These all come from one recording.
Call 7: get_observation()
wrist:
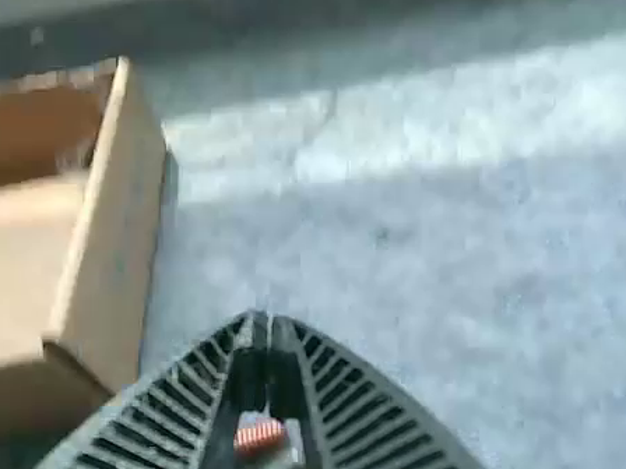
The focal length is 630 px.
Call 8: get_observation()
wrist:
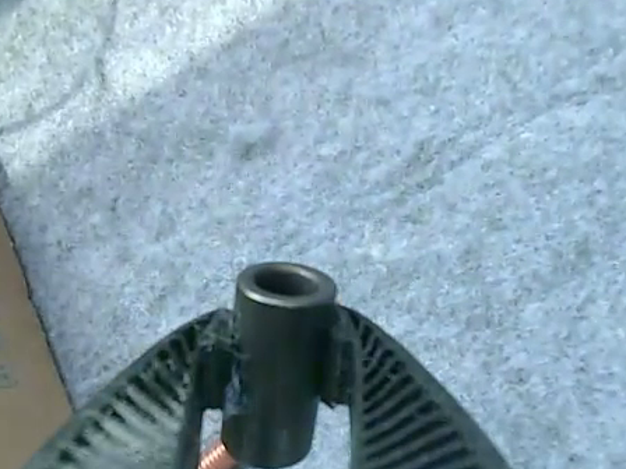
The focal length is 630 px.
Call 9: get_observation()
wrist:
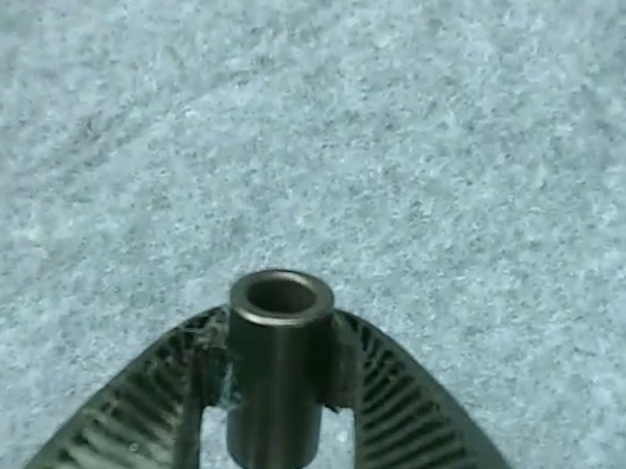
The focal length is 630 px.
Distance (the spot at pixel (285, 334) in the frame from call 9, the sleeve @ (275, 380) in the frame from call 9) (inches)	0.4
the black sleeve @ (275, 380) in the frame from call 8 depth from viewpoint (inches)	4.3
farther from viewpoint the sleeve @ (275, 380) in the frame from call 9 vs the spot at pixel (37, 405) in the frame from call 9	spot at pixel (37, 405) in the frame from call 9
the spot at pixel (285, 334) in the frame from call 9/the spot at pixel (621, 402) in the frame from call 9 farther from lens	spot at pixel (621, 402) in the frame from call 9
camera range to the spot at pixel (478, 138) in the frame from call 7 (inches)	5.6
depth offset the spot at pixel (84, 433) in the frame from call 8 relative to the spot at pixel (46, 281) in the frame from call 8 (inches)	-5.1
